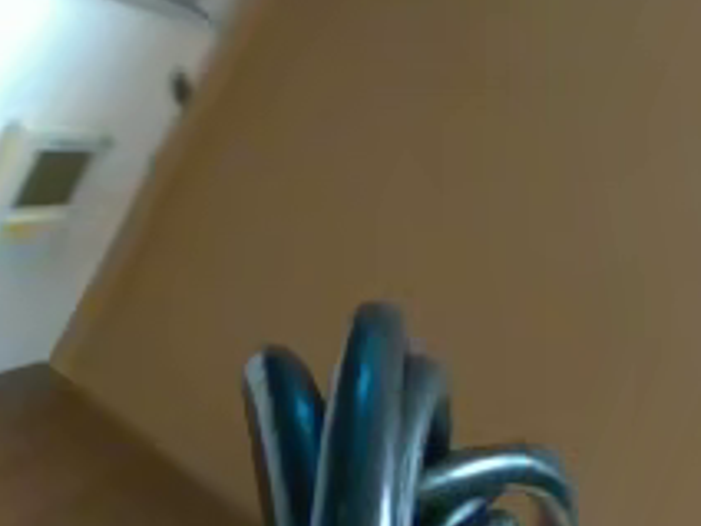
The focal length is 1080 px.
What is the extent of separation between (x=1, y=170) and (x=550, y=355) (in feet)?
1.52

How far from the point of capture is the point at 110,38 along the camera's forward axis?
32.88 inches

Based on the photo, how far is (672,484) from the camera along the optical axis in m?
0.88

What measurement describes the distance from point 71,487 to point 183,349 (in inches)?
7.35

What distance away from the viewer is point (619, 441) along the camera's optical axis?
88.9cm

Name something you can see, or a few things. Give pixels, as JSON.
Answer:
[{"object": "strands", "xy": [365, 497]}]

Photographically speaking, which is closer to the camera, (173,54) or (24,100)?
(24,100)

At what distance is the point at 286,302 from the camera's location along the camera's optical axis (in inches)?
38.87

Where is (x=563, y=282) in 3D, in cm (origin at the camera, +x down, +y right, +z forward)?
(1.7, 17.9, 89.9)

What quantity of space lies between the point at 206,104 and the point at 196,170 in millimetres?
62

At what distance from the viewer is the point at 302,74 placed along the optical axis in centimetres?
97.3

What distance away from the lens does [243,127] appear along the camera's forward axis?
39.18 inches

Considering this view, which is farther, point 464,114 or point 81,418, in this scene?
point 81,418

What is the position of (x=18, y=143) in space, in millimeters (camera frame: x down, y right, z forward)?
(-87, -244, 797)

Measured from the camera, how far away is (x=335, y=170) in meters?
0.96

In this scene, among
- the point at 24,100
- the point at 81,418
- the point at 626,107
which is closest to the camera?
the point at 24,100

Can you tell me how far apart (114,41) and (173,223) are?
0.23m

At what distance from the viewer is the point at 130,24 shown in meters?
0.85
